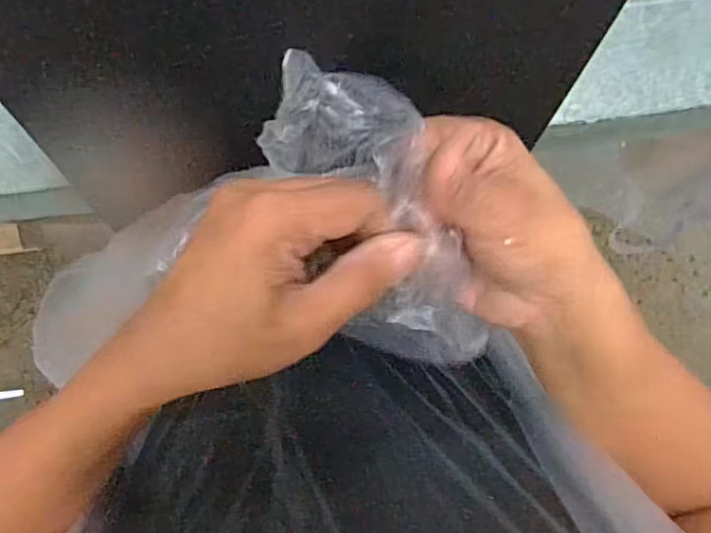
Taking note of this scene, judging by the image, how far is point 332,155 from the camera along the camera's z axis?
0.855 feet

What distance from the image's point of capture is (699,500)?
1.028 feet

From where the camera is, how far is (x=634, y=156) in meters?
0.93

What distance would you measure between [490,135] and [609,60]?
190 mm

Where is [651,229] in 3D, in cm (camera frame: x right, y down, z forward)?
(43.6, -4.5, 92.2)

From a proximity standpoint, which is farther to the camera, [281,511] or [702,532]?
[702,532]

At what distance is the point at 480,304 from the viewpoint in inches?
10.34

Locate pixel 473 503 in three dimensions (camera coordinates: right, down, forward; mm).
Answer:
(55, 114, 264)

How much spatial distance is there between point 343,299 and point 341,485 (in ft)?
0.40

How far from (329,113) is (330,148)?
0.02 m

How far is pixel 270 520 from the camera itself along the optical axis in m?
0.26

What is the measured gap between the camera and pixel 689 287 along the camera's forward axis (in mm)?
1309

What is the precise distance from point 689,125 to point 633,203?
12.5 cm

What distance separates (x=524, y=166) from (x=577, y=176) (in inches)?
32.29

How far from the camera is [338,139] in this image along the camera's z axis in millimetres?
253

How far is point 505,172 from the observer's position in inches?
9.52

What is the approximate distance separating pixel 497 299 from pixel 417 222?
0.07 m

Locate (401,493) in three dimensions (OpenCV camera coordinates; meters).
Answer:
(0.022, 0.114, 0.271)

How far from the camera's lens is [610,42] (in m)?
0.39
